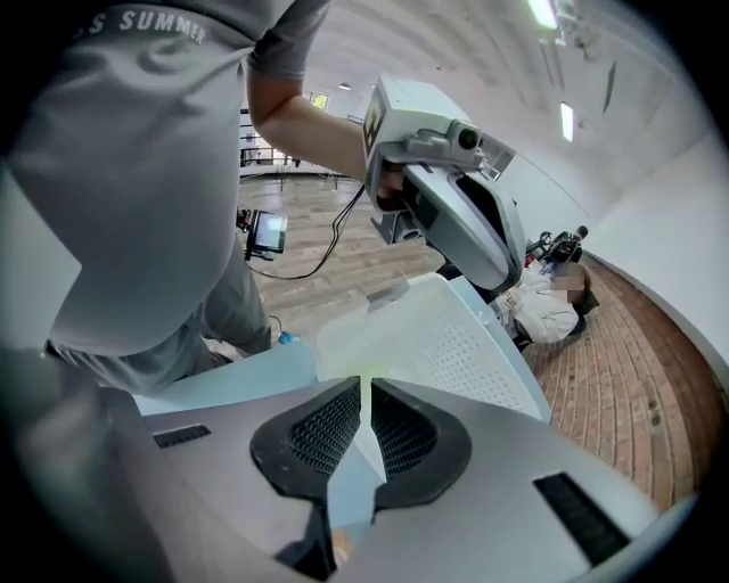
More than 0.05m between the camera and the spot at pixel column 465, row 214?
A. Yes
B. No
A
